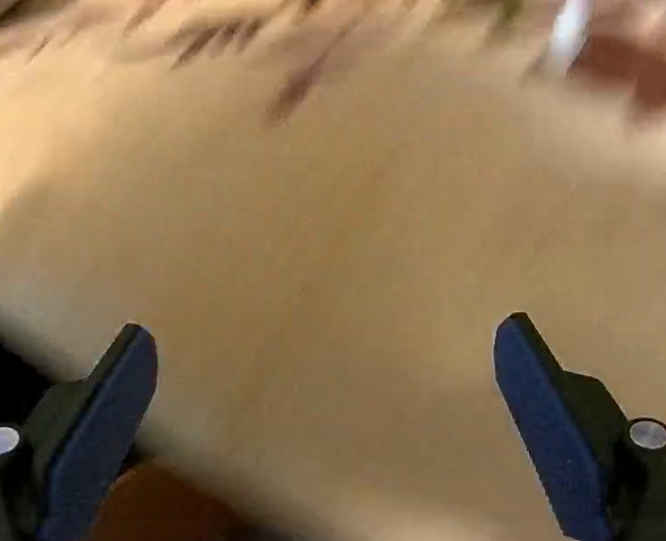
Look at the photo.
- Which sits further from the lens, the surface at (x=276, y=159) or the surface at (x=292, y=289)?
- The surface at (x=276, y=159)
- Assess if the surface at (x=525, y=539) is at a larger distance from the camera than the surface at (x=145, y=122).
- No
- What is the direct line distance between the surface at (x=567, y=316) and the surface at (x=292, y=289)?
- 9.6 cm
